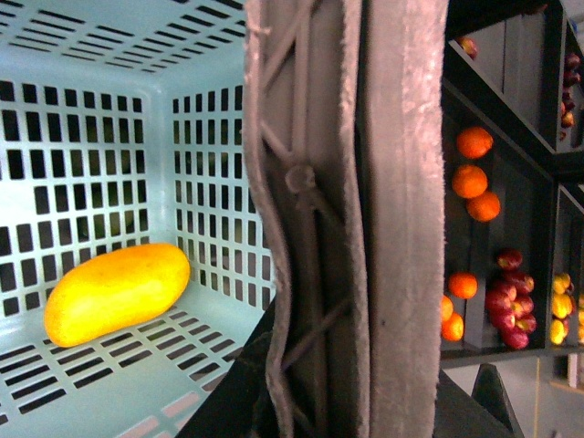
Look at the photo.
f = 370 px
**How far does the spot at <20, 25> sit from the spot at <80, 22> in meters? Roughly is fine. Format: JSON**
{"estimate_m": 0.03}

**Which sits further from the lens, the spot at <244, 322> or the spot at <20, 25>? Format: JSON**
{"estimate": "spot at <244, 322>"}

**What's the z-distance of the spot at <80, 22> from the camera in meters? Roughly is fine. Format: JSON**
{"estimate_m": 0.20}

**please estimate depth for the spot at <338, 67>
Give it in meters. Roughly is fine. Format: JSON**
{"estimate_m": 0.07}

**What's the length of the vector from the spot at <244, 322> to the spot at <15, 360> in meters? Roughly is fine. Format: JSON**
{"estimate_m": 0.16}

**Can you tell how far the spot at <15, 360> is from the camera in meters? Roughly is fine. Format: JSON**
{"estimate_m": 0.25}

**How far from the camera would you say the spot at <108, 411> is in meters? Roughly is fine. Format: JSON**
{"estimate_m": 0.22}

